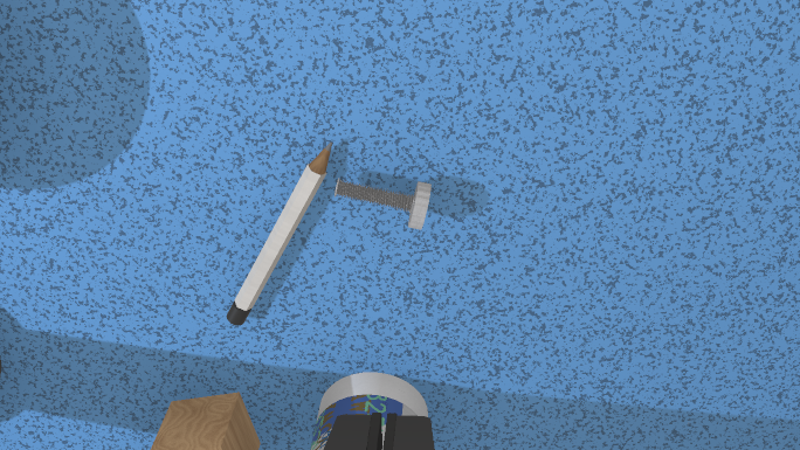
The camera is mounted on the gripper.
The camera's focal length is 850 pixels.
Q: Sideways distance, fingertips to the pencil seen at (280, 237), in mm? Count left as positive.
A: 68
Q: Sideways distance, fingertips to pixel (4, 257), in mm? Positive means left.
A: 193
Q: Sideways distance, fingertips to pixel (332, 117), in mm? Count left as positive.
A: 43
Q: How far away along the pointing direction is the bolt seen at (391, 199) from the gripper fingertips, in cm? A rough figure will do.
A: 21
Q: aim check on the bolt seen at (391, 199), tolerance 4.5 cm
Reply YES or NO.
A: NO
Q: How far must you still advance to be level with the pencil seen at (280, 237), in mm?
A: 215
